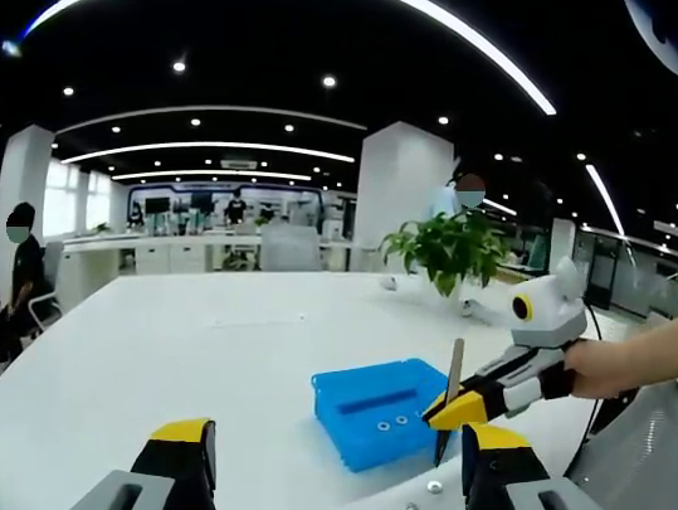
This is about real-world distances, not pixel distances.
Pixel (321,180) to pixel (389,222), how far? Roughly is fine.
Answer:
Approx. 245 cm
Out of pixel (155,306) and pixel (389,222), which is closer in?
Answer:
Pixel (155,306)
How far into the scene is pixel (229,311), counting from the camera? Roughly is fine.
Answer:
Approx. 62 cm
